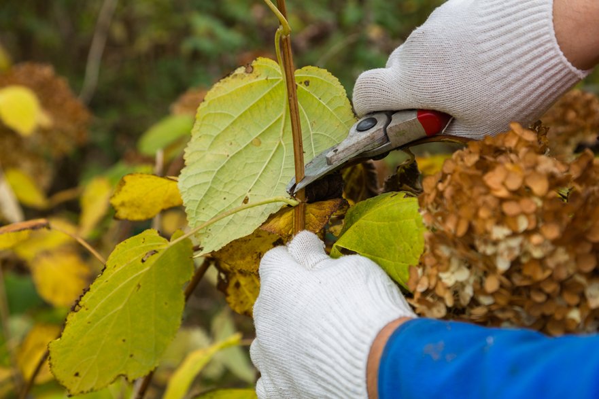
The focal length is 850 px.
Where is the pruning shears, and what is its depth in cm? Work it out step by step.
Location: (374, 141)
Endpoints: (287, 185), (446, 113)
Apparent size = sqrt((446 - 287)**2 + (185 - 113)**2) = 175 px
Physical size ~ 11.3 cm
Distance from the camera = focal length * physical size / apparent size = 850 * 11.3 / 175 = 54.9 cm
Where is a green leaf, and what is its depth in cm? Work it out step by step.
Location: (255, 144)
Endpoints: (190, 224), (317, 68)
Apparent size = sqrt((317 - 190)**2 + (224 - 68)**2) = 201 px
Physical size ~ 13.6 cm
Distance from the camera = focal length * physical size / apparent size = 850 * 13.6 / 201 = 57.5 cm
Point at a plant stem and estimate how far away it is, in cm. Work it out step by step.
Location: (235, 211)
Endpoints: (168, 244), (294, 199)
Apparent size = sqrt((294 - 168)**2 + (244 - 199)**2) = 134 px
Physical size ~ 8.5 cm
Distance from the camera = focal length * physical size / apparent size = 850 * 8.5 / 134 = 53.9 cm
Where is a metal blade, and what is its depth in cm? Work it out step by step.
Location: (313, 171)
Endpoints: (288, 192), (336, 147)
Apparent size = sqrt((336 - 288)**2 + (192 - 147)**2) = 66 px
Physical size ~ 4.2 cm
Distance from the camera = focal length * physical size / apparent size = 850 * 4.2 / 66 = 54.1 cm
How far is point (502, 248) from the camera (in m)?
0.439
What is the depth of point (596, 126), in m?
0.717
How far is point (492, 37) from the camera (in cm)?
53.4
